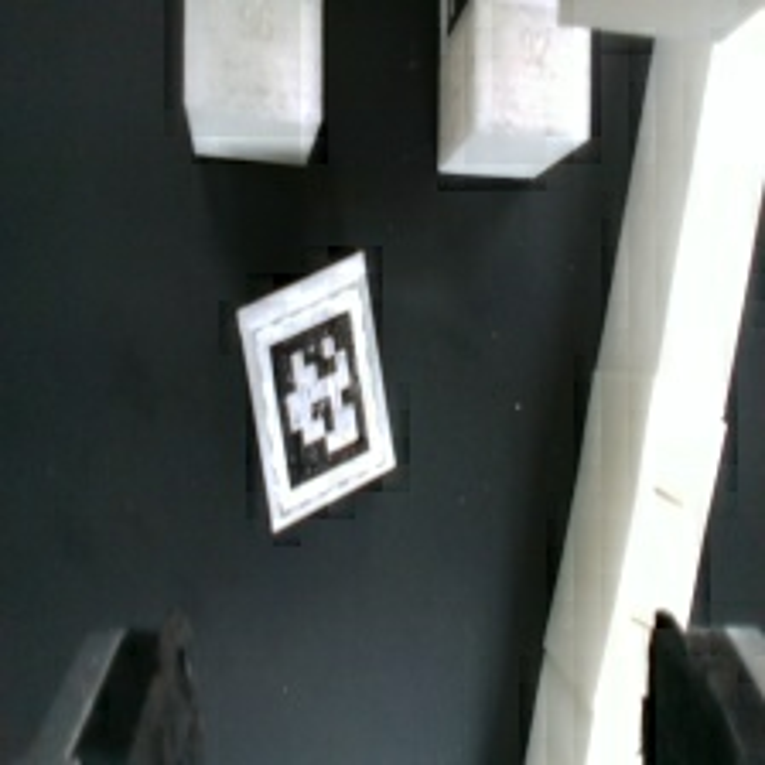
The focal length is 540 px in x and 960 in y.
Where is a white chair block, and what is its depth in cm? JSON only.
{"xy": [254, 87], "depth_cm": 12.4}
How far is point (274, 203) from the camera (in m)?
0.155
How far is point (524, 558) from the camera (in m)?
0.167
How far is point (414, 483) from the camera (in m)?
0.162
